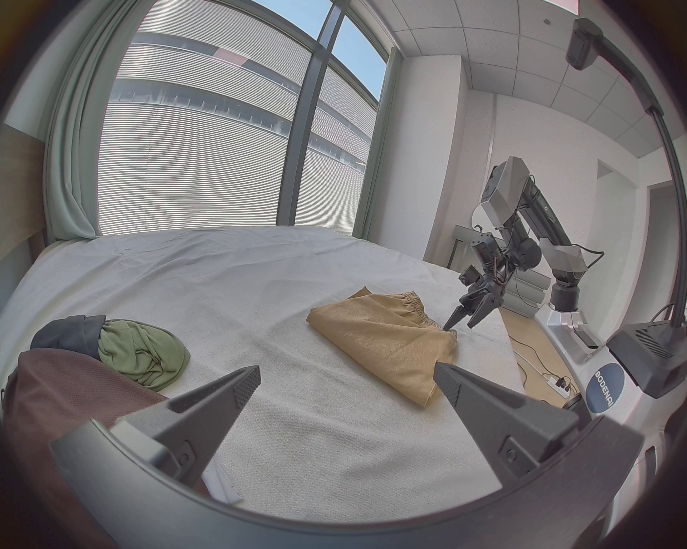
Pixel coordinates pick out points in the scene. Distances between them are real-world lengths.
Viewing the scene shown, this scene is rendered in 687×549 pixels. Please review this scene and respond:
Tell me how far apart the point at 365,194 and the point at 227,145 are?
56.71 inches

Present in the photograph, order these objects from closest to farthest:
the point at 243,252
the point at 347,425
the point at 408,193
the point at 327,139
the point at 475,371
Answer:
the point at 347,425 < the point at 475,371 < the point at 243,252 < the point at 327,139 < the point at 408,193

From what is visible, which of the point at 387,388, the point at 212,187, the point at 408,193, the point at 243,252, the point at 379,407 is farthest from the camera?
the point at 408,193

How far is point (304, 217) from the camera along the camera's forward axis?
1596mm

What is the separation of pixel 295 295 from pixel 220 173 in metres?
1.09

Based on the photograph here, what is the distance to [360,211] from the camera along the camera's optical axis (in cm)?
202.6

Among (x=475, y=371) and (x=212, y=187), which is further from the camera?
(x=212, y=187)

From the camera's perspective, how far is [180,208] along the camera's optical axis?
0.82 meters

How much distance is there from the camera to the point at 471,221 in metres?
2.05

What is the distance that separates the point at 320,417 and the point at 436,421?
0.15 meters

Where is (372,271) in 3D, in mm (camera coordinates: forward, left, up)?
(716, -114, 12)

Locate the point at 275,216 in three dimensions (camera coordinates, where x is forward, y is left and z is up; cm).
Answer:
(145.0, 56.3, 49.1)

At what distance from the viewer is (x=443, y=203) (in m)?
1.89

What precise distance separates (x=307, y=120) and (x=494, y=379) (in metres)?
1.76

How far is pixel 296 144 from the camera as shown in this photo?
124.2 cm

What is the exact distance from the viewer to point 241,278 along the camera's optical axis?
446mm

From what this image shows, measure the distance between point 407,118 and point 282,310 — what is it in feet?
7.87

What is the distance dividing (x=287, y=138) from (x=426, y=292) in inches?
58.89

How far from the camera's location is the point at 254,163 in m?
1.12

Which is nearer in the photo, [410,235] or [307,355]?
[307,355]

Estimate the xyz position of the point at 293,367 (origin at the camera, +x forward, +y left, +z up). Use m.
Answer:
(0.242, 0.070, -0.132)

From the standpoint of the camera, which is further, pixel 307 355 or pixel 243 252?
pixel 243 252

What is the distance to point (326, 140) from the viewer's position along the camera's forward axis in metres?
1.42
